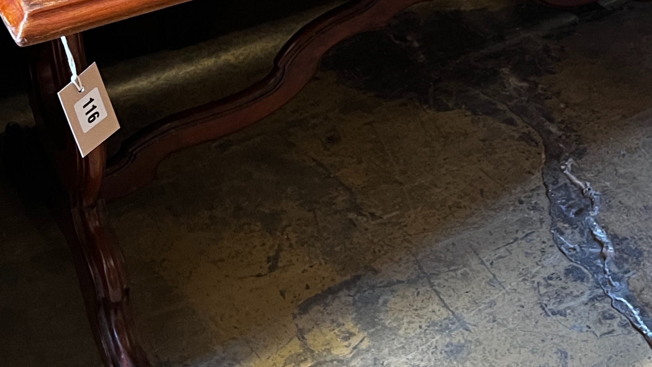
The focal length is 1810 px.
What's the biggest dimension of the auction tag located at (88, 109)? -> I'd say 0.3 feet.
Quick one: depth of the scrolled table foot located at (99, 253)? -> I'd estimate 7.0 feet.
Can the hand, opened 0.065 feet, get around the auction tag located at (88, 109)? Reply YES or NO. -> NO
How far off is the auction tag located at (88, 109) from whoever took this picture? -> Somewhere near 6.4 feet.
